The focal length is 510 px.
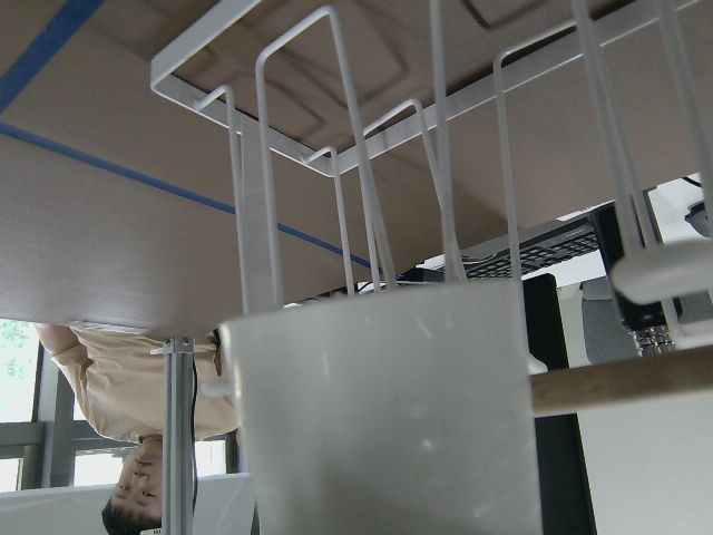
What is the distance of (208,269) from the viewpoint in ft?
1.681

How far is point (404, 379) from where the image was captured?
0.312 feet

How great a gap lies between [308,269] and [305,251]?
5.2 centimetres

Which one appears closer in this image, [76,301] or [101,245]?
[101,245]

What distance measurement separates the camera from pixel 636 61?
0.276 meters

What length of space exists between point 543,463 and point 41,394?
1.984m

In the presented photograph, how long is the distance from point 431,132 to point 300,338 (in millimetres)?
246

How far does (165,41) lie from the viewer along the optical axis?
0.230 metres

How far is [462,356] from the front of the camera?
0.098m

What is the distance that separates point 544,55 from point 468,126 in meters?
0.070

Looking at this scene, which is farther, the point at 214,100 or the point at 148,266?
the point at 148,266

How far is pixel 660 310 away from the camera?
0.588 meters

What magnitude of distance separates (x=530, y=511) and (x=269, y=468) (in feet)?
0.196

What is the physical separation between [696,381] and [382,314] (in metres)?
0.096

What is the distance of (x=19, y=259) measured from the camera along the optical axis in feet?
1.449

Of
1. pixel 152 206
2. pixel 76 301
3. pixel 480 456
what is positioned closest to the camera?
pixel 480 456

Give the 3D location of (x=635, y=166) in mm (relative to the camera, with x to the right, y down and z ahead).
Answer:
(211, -75, 390)

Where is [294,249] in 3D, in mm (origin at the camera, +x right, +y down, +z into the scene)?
(-59, -16, 484)

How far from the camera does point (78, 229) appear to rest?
399mm

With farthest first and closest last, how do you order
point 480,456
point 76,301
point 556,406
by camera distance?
point 76,301
point 556,406
point 480,456

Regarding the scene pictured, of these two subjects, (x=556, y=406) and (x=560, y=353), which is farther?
(x=560, y=353)

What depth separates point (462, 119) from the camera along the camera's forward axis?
0.312 m

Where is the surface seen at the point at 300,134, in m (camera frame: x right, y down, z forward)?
(-0.035, -0.079, 0.309)
